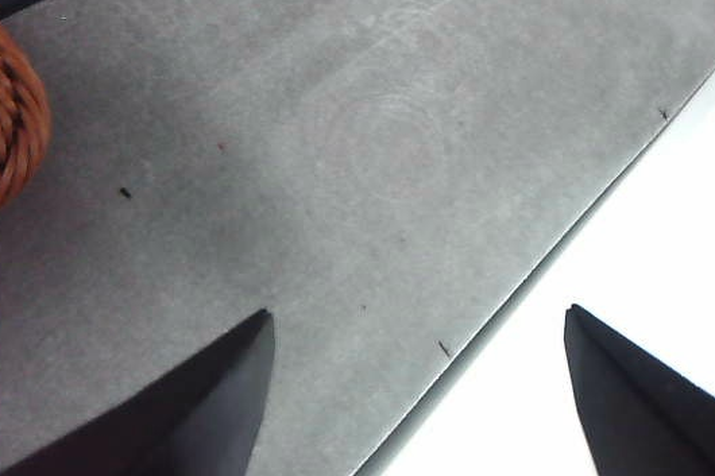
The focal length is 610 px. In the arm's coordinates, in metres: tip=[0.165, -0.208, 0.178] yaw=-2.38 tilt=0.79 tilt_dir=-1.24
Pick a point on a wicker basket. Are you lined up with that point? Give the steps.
Wicker basket: at (14, 105)
Going straight down, the gripper lands at: (278, 363)
Gap right in the picture ≈ -0.098 m
Gap up in the picture ≈ 0.068 m
Picture right, in the arm's axes = (cos(yaw), sin(yaw)) = (cos(-2.38), sin(-2.38)) = (-0.724, -0.690)
Picture up, in the arm's axes = (-sin(yaw), cos(yaw)) = (0.690, -0.724)
Move = gap right * picture right + gap up * picture up = -0.098 * (-0.724, -0.690) + 0.068 * (0.690, -0.724) = (0.118, 0.018) m
New position = tip + move = (0.165, -0.208) + (0.118, 0.018) = (0.283, -0.190) m
Distance to move = sqrt(0.118^2 + 0.018^2) = 0.119 m
Lined up (within 0.02 m)? 0.119 >= 0.02, so no
